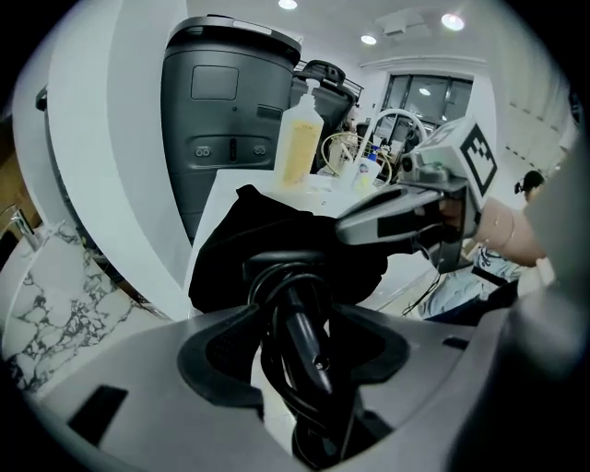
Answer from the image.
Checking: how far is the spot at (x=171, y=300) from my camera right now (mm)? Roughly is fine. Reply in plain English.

The distance from the camera to the spot at (x=171, y=300) comes out to 430 mm.

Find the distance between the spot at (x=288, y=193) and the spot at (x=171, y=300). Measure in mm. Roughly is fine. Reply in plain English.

The straight-line distance between the spot at (x=288, y=193) and the spot at (x=171, y=300) is 628 mm.

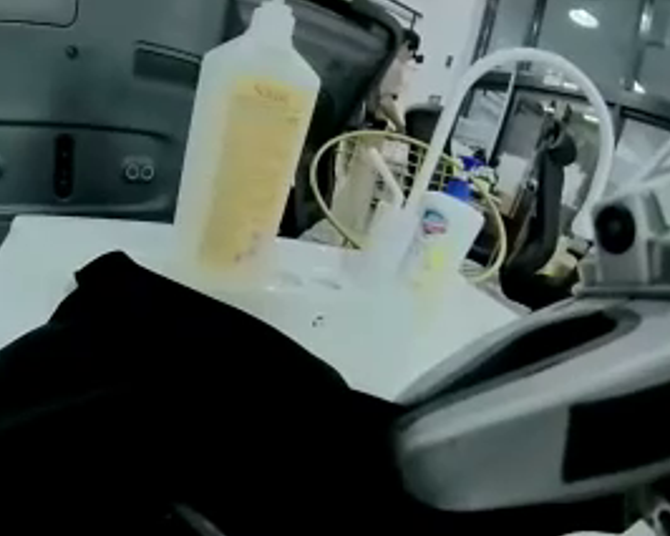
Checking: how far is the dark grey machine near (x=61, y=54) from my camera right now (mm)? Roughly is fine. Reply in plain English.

The distance from the camera to the dark grey machine near (x=61, y=54) comes out to 408 mm.

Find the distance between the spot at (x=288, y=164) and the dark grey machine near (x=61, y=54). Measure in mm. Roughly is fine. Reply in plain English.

The straight-line distance between the spot at (x=288, y=164) and the dark grey machine near (x=61, y=54) is 354 mm.

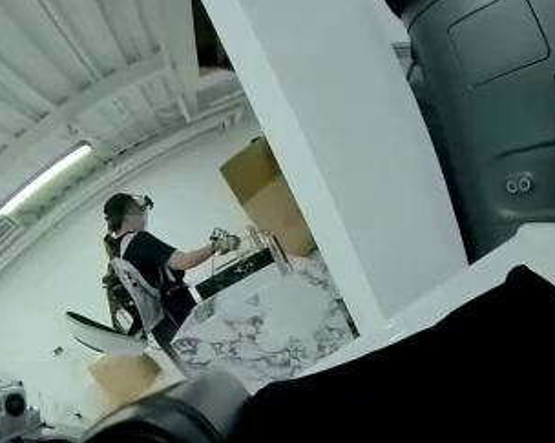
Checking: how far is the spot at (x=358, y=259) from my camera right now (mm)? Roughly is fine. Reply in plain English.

The distance from the camera to the spot at (x=358, y=259) comes out to 465 mm.

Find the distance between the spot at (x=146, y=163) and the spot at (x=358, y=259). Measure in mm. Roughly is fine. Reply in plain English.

The straight-line distance between the spot at (x=146, y=163) and the spot at (x=358, y=259) is 3916 mm.

